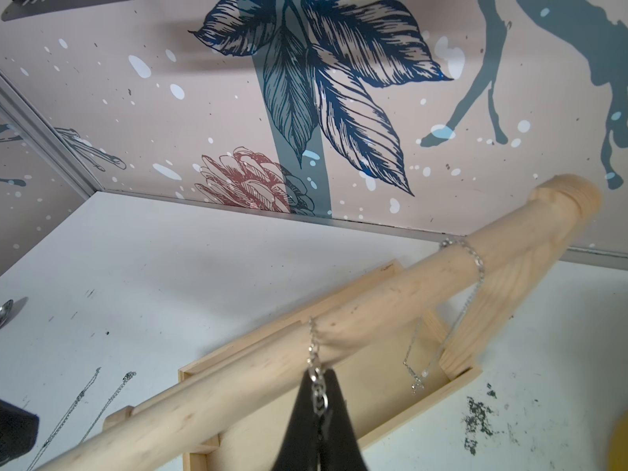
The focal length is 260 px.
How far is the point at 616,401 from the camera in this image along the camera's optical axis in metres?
0.261

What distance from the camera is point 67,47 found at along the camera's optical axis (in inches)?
16.90

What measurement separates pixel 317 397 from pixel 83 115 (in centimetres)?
69.9

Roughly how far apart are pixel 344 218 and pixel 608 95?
35.4 centimetres

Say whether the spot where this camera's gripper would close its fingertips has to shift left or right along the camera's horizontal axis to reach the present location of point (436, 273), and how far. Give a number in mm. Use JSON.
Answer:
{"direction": "right", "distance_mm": 48}

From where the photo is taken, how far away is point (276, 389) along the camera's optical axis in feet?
0.316

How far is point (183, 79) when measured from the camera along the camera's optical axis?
40.9 centimetres

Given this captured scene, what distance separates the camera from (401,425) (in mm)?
274

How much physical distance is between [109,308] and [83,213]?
1.007 ft

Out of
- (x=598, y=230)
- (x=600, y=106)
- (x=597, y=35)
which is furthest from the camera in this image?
(x=598, y=230)

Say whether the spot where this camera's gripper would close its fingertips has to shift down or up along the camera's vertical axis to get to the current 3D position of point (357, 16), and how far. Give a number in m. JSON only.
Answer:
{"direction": "up", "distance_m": 0.273}

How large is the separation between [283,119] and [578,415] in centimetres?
47.8

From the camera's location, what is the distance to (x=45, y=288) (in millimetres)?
484

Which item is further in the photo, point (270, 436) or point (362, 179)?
point (362, 179)

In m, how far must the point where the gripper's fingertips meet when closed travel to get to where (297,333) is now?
0.018

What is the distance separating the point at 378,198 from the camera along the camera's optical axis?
1.460ft

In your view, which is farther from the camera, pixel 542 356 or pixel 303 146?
pixel 303 146

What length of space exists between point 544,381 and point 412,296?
30.1 cm

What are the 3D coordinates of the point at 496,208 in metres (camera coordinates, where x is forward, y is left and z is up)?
(0.390, -0.274, 0.038)

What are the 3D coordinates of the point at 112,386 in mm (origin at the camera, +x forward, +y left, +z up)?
(356, 266, -185)

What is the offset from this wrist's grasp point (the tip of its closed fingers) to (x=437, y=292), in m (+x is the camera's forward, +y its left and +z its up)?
(0.011, -0.048, 0.028)

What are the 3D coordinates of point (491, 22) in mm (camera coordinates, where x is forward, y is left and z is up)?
(253, -174, 195)

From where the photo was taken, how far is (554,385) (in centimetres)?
27.7

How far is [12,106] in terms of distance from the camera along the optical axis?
529 mm

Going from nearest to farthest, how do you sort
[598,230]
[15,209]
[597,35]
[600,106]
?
[597,35] → [600,106] → [598,230] → [15,209]

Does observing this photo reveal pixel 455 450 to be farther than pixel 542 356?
No

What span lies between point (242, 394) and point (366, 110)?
34.8 centimetres
